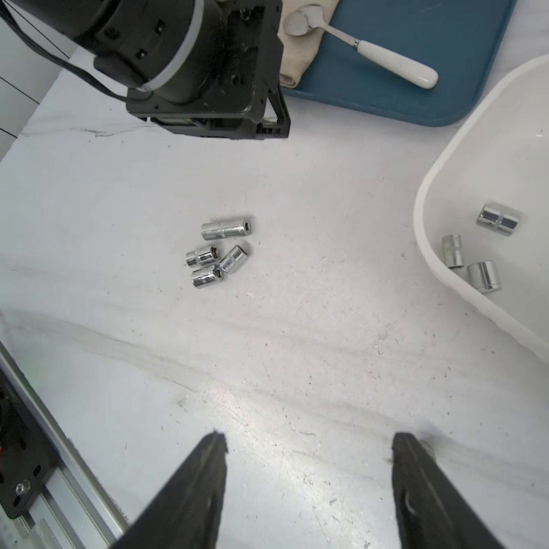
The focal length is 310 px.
1. Measured only along the gripper's pointing direction, how far away from the fingertips is the small socket @ (x=206, y=254)?
About 218 millimeters
2. Compute the lateral displacement of the small socket @ (x=206, y=254) from the center of the fingertips.
105 millimeters to the left
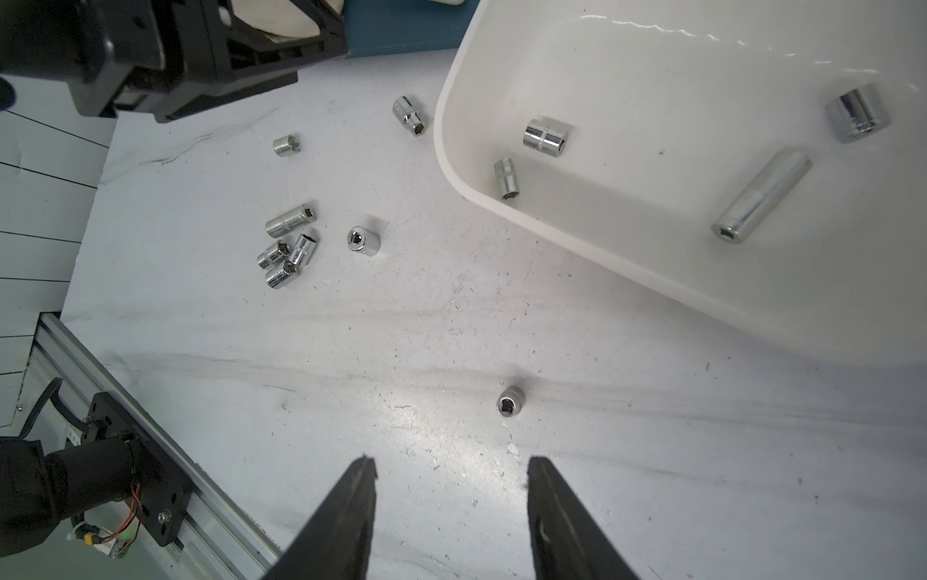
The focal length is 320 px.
3. Measured only along the gripper's pointing direction, how far away from the fingertips is the small socket @ (x=362, y=240)?
About 190 millimeters
4. Compute the lateral displacement of the small socket @ (x=362, y=240) from the center of the fingertips.
75 millimeters to the left
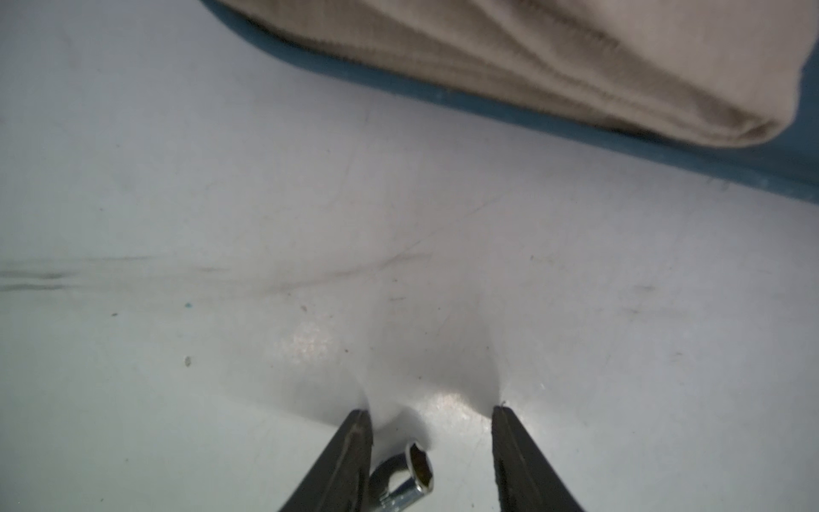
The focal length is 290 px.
5. Compute the lateral displacement of the cloth @ (x=686, y=70) from the center of the fingertips.
49 millimeters to the right
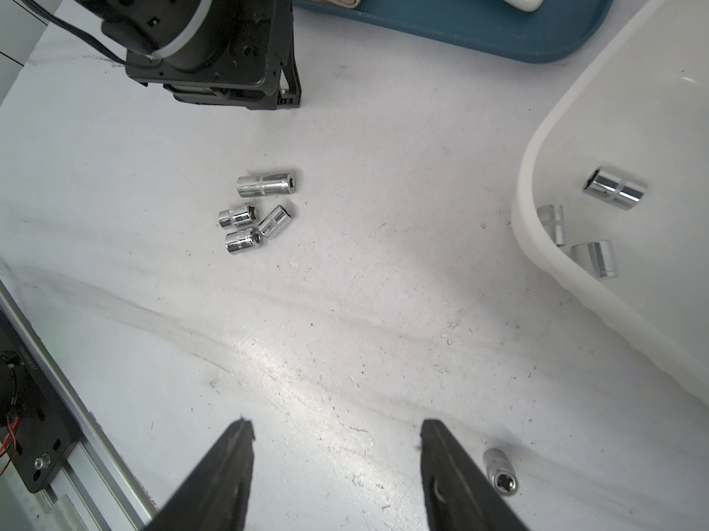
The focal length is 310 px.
6. Compute the lateral displacement of the small socket @ (x=235, y=218) from the center of the fingertips.
88 millimeters to the left
